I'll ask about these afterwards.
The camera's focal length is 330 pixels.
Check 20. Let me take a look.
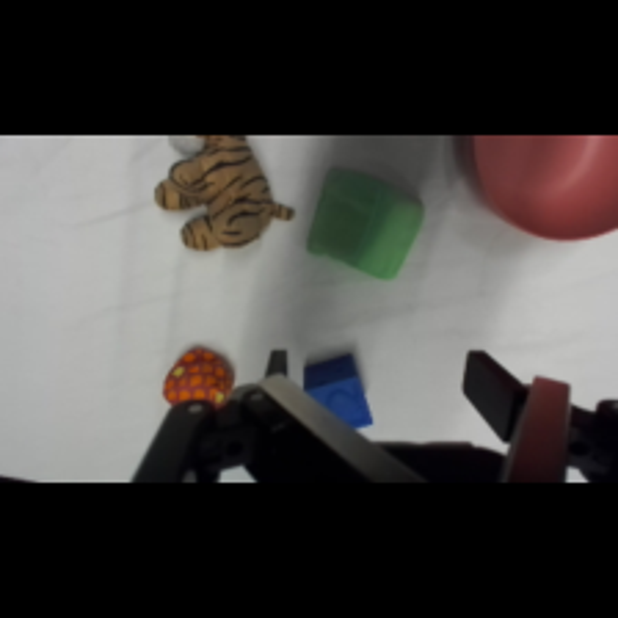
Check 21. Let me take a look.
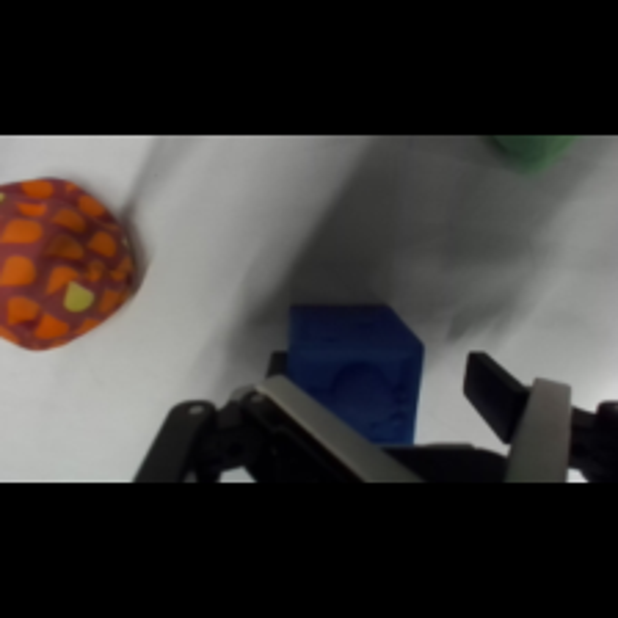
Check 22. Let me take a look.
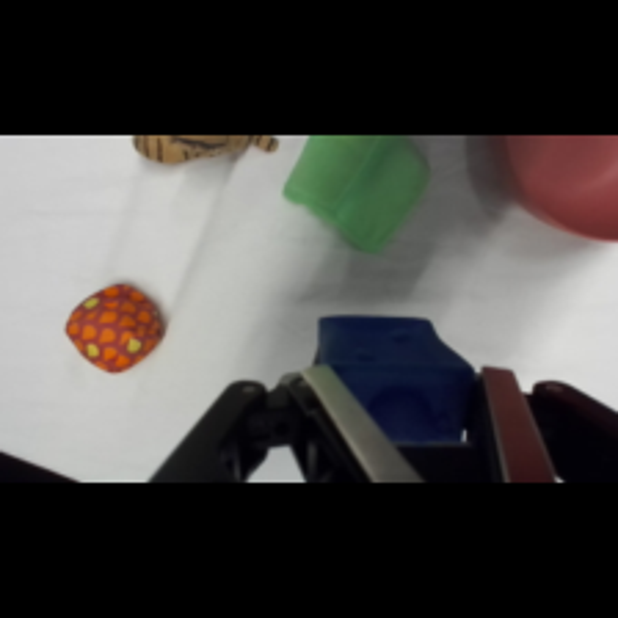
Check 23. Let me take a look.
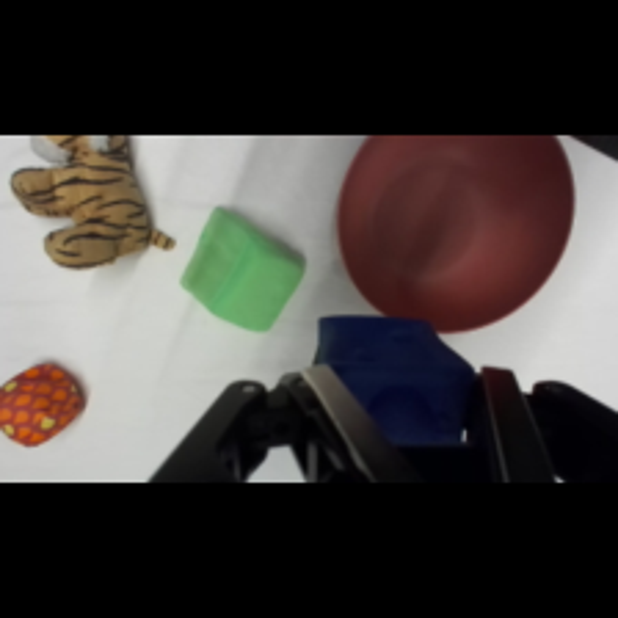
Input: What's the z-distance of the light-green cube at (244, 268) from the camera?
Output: 26.8cm
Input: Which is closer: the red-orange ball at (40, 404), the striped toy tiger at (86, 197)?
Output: the striped toy tiger
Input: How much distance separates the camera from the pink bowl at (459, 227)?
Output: 30.1cm
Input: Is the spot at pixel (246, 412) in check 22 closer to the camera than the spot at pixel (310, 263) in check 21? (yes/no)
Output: yes
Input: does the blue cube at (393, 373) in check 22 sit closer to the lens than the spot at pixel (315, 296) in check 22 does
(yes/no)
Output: yes
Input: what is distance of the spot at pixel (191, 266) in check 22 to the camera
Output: 29.3cm
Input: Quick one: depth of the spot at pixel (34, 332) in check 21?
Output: 12.5cm
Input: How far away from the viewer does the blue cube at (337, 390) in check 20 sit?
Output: 32.4cm
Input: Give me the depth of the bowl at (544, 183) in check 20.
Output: 31.5cm
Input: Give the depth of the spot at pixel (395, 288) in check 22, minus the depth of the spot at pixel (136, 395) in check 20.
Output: -8.2cm
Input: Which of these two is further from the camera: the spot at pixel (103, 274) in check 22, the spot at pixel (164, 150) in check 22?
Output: the spot at pixel (103, 274) in check 22
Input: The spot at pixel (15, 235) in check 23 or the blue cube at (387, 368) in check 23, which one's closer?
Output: the blue cube at (387, 368) in check 23
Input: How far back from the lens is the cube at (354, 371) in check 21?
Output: 14.0cm
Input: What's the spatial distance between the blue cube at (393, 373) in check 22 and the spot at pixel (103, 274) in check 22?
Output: 28.2cm
